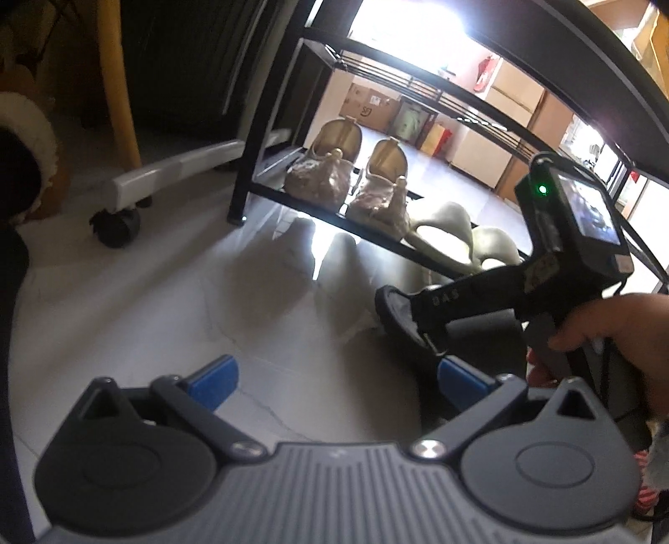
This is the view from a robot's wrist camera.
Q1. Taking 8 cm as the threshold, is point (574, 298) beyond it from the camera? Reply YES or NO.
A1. YES.

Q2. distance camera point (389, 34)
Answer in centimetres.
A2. About 218.1 cm.

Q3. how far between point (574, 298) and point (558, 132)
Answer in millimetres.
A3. About 2769 mm.

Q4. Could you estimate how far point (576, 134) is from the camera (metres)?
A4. About 1.992 m.

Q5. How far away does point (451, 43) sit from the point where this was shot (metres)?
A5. About 2.175 m.

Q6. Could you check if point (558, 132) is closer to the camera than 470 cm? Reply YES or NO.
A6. YES.

